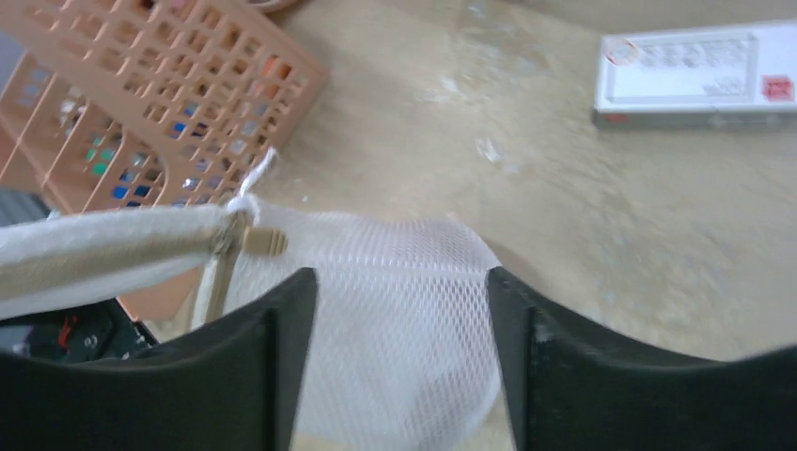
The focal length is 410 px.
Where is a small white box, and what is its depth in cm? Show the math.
Pixel: (695, 77)
Edge pixels: (693, 29), (695, 126)
Size in the image = sqrt((695 - 693)^2 + (126 - 29)^2) = 97 px
Real size ≈ 6.1 cm
Distance = focal length * real size / size in the image = 410 * 6.1 / 97 = 25.8 cm
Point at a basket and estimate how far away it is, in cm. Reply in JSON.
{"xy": [164, 86], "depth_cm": 30.0}
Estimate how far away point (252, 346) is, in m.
0.09
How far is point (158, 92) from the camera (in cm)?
29.8
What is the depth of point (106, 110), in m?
0.28
